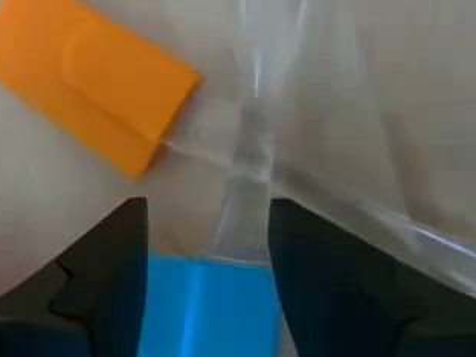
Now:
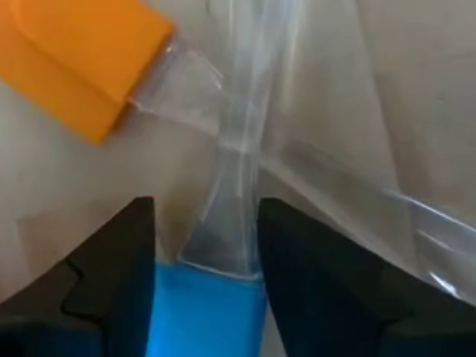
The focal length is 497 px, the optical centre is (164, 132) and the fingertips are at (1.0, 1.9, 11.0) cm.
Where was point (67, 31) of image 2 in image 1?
[111, 84]
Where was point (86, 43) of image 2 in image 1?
[126, 94]
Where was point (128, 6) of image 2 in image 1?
[163, 62]
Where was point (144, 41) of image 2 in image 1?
[174, 89]
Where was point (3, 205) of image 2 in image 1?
[53, 232]
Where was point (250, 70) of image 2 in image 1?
[262, 108]
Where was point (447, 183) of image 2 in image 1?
[451, 209]
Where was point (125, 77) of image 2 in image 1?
[159, 120]
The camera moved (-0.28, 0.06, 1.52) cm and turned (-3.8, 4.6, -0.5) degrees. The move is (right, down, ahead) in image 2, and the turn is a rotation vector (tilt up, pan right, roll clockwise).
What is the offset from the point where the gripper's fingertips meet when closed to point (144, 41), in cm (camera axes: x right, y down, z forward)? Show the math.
Match in image 1: (174, 89)
Lens distortion: small
With the camera's turn undone = (174, 89) rotated by (3.8, -4.6, 0.5) degrees = (134, 55)
Disparity in y = 55 − 41 = 14 px
Pixels from centre = 55 − 132 = -77 px
Depth = (focal length × move down − pixels from centre × move ahead) ÷ disparity = (497 × 0.06 − (-77) × 1.52) ÷ 14 = (29.82 − (-117.04)) ÷ 14 = 146.86 ÷ 14 = 10.5 cm
Right of the camera = (x − centre x) × depth ÷ focal length = (144 − 164) × 10.5 ÷ 497 = -0.4 cm
Down from the camera = (y − centre y) × depth ÷ focal length = (41 − 132) × 10.5 ÷ 497 = -1.9 cm
Offset = (right, down, depth) − fingertips = (-0.4, -1.9, 10.5) − (1.0, 1.9, 11.0) = (-1.4, -3.8, -0.5) cm
Between the fingers? no
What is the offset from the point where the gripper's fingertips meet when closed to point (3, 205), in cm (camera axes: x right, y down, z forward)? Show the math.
Match in image 1: (53, 232)
Lens distortion: small
With the camera's turn undone = (53, 232) rotated by (3.8, -4.6, 0.5) degrees = (11, 199)
Disparity in x = 11 − 3 = 8 px, too small to triangulate
Estimated depth ≈ 11.0 cm
Right of the camera = (x − centre x) × depth ÷ focal length = (3 − 164) × 11.0 ÷ 497 = -3.6 cm
Down from the camera = (y − centre y) × depth ÷ focal length = (205 − 132) × 11.0 ÷ 497 = 1.6 cm
Offset = (right, down, depth) − fingertips = (-3.6, 1.6, 11.0) − (1.0, 1.9, 11.0) = (-4.6, -0.3, 0.0) cm
Between the fingers? maybe
